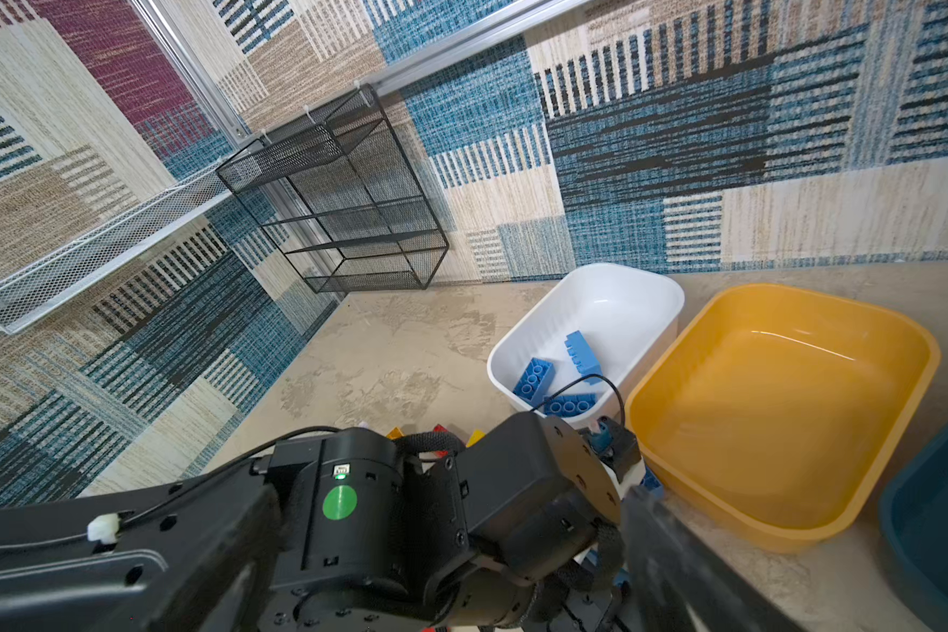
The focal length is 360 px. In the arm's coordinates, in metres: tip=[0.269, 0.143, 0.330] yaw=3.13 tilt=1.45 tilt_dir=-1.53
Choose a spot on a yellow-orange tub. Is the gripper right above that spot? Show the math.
Yellow-orange tub: at (774, 404)
Going straight down, the gripper lands: below the picture
Error right in the picture ≈ 0.234 m
Error up in the picture ≈ 0.199 m
Picture right, in the arm's axes = (cos(yaw), sin(yaw)) = (cos(3.13), sin(3.13)) = (-1.000, 0.012)
Picture up, in the arm's axes = (-sin(yaw), cos(yaw)) = (-0.012, -1.000)
Move = error right · picture right + error up · picture up = 0.234 · (-1.000, 0.012) + 0.199 · (-0.012, -1.000) = (-0.236, -0.196) m
New position = tip + move = (0.269, 0.143) + (-0.236, -0.196) = (0.033, -0.053) m
Distance to move = √((-0.236)² + (-0.196)²) = 0.307 m
Lined up (within 0.02 m)? 0.307 ≥ 0.02, so no
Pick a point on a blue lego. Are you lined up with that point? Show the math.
Blue lego: at (580, 353)
Going straight down, the gripper lands: below the picture
Error right in the picture ≈ 0.075 m
Error up in the picture ≈ 0.307 m
Picture right, in the arm's axes = (cos(yaw), sin(yaw)) = (cos(3.13), sin(3.13)) = (-1.000, 0.012)
Picture up, in the arm's axes = (-sin(yaw), cos(yaw)) = (-0.012, -1.000)
Move = error right · picture right + error up · picture up = 0.075 · (-1.000, 0.012) + 0.307 · (-0.012, -1.000) = (-0.079, -0.306) m
New position = tip + move = (0.269, 0.143) + (-0.079, -0.306) = (0.190, -0.163) m
Distance to move = √((-0.079)² + (-0.306)²) = 0.316 m
Lined up (within 0.02 m)? 0.316 ≥ 0.02, so no
